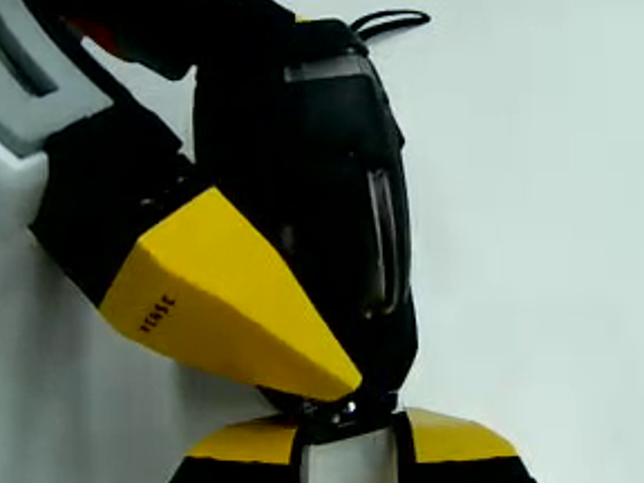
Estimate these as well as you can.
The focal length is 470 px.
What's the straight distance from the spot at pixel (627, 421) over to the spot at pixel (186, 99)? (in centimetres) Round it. About 25 centimetres.
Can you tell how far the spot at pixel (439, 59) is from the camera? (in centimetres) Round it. About 25 centimetres.
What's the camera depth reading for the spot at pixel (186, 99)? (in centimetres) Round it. About 24 centimetres.
